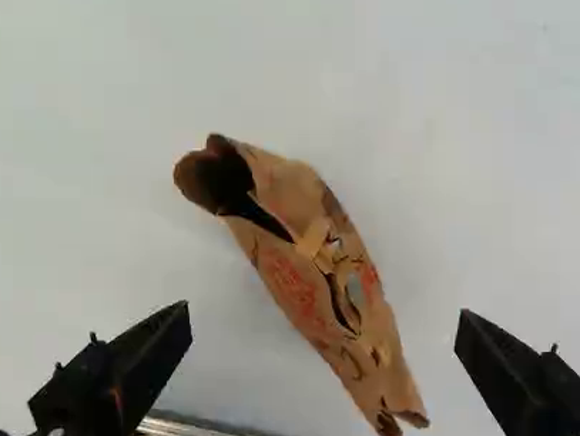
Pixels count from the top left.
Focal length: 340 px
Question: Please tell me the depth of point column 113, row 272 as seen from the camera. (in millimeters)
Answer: 667 millimeters

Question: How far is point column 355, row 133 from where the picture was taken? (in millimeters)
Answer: 637 millimeters

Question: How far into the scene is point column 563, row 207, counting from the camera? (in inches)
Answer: 24.9 inches

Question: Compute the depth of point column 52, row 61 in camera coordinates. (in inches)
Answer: 25.2 inches

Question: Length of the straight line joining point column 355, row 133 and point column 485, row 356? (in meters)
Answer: 0.545 meters

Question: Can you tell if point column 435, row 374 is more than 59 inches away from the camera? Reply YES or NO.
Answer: NO

